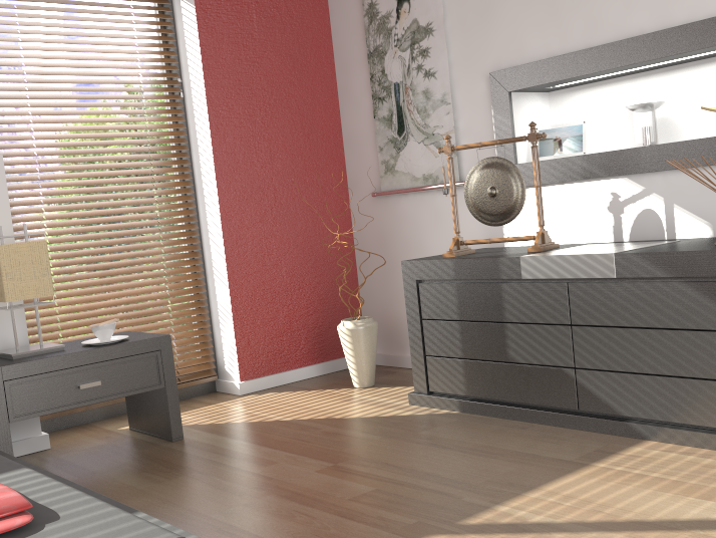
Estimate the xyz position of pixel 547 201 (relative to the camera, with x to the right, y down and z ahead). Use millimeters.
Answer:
(804, -288, 3761)

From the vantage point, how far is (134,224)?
4.23m

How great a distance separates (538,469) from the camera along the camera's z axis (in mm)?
2661

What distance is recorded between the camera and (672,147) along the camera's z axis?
325cm

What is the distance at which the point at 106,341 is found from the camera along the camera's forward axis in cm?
349

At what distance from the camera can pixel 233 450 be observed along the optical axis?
3305mm

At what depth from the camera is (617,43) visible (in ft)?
11.1

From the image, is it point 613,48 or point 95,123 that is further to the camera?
point 95,123

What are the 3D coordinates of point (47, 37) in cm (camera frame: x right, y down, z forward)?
(-139, -103, 405)

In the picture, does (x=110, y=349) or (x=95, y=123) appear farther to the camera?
(x=95, y=123)

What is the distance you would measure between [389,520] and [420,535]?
154 mm

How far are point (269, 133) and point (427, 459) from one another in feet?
7.08

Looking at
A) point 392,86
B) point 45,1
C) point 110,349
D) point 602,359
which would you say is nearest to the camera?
point 602,359

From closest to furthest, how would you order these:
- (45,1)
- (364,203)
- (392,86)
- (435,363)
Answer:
(435,363)
(45,1)
(392,86)
(364,203)

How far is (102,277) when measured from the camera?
419 centimetres

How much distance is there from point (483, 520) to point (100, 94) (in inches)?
110

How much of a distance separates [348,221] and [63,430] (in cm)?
178

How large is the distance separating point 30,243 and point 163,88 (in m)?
1.29

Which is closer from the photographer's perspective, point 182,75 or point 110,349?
point 110,349

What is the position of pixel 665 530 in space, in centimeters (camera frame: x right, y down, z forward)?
(73, 62, 208)

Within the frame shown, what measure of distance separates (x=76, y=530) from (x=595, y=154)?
257cm

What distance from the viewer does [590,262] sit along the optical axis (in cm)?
294

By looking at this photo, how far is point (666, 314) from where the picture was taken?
274cm
